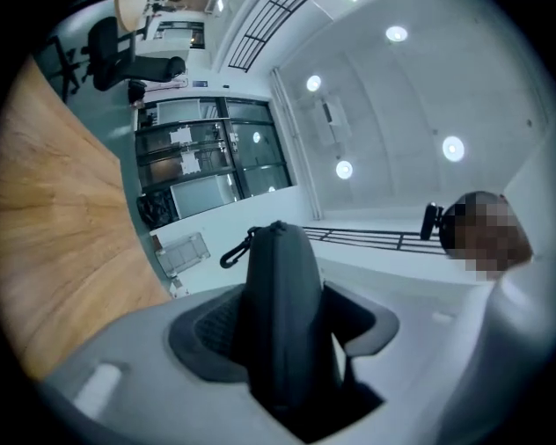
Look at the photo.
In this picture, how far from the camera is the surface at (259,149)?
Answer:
3.801 m.
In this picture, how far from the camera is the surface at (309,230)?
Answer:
3.237 m.
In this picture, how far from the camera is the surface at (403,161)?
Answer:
2.342 m.
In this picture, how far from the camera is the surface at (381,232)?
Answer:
2.061 m.
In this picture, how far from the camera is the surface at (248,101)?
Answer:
3.371 m.
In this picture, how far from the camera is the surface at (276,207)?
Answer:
3.737 m.
